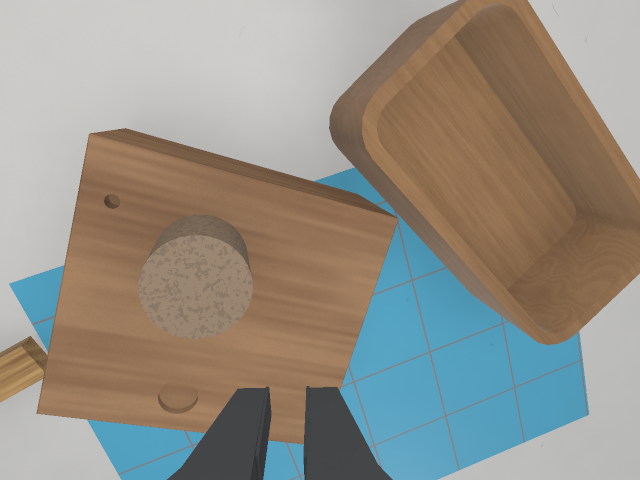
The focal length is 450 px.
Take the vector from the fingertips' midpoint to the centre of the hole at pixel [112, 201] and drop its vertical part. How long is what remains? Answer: 2.6 in
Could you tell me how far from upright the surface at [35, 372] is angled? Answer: 89°
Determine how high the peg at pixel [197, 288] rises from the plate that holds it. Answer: 1.1 in
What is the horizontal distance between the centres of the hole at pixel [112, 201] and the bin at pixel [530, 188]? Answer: 6.2 in
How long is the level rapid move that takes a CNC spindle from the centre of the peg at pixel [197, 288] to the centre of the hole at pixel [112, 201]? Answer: 1.4 in
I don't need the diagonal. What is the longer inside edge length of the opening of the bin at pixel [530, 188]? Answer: 5.3 in
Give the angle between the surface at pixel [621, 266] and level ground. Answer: 90°
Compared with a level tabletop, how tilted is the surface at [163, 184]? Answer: 0°
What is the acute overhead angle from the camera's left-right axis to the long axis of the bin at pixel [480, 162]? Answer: 46°
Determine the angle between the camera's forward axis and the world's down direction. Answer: 20°
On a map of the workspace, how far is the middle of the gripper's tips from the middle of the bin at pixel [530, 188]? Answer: 4.6 in
